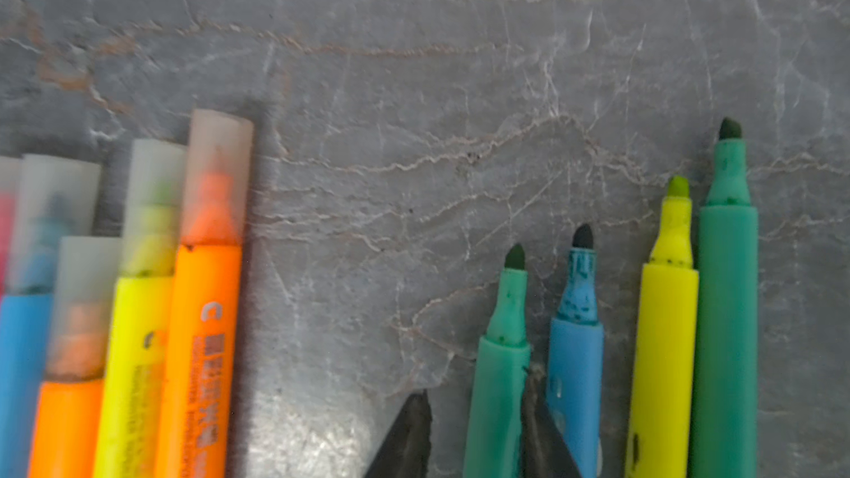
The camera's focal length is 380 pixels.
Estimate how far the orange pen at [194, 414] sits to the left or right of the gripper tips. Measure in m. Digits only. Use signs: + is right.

-0.071

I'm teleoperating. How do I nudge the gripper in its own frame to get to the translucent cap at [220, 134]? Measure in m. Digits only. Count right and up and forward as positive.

[-0.069, 0.055, 0.042]

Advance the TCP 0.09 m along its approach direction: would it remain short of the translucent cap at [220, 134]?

no

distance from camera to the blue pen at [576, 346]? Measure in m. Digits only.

0.105

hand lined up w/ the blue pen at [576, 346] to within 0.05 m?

yes

